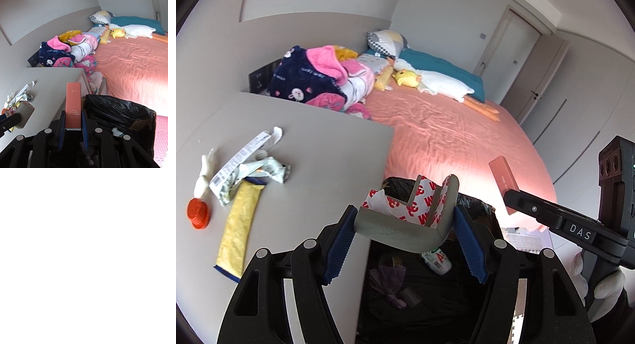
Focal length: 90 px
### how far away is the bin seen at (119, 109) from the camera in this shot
It's roughly 35.2 cm from the lens.

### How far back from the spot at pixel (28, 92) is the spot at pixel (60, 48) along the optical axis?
19.9 cm, approximately.

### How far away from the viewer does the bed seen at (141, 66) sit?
About 69.9 cm from the camera.

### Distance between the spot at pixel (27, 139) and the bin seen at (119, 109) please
Approximately 35.6 cm.

